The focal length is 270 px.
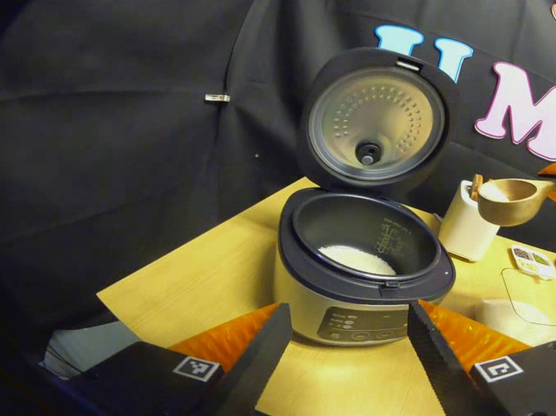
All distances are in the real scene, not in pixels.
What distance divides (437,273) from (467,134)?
25.48 inches

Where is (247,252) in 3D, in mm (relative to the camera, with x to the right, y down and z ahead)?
(-60, 94, 490)

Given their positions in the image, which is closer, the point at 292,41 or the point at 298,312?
the point at 298,312

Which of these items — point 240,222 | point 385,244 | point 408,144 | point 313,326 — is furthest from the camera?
point 240,222

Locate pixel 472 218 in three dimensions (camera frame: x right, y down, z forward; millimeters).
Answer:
(426, 37, 472)

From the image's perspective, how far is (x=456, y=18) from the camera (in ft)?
1.619

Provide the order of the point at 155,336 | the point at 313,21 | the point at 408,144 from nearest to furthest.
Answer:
the point at 155,336 < the point at 408,144 < the point at 313,21

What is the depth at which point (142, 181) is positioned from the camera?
2.506ft

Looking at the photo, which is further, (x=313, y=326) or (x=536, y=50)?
(x=536, y=50)

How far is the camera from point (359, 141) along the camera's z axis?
374 millimetres

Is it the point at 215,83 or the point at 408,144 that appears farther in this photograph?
the point at 215,83

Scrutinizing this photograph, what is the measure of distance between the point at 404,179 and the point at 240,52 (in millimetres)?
829

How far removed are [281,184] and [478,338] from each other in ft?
3.036

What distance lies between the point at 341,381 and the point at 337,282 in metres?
0.173

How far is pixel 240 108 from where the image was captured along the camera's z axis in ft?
3.002

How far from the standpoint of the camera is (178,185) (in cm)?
90.1

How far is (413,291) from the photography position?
0.241m

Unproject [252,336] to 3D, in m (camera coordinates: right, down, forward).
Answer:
(-0.017, 0.072, 0.117)

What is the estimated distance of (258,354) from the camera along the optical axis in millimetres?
102

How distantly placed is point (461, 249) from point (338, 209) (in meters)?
0.365

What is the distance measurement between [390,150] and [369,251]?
0.667 ft

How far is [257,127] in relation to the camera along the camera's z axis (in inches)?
36.54

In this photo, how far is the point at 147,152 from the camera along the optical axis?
742mm
